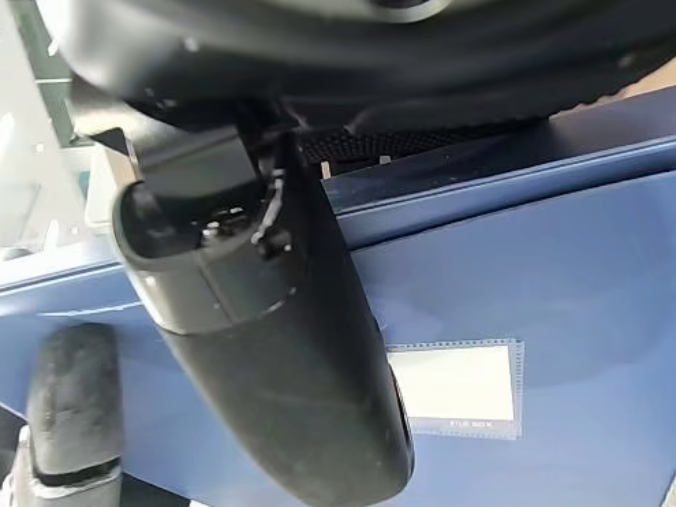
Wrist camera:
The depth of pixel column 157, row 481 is eighteen centimetres.
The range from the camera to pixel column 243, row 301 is six centimetres.
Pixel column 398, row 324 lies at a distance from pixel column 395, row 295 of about one centimetre.
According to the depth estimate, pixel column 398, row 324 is eleven centimetres from the camera.
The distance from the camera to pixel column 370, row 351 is eight centimetres.
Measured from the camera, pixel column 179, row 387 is thirteen centimetres away.
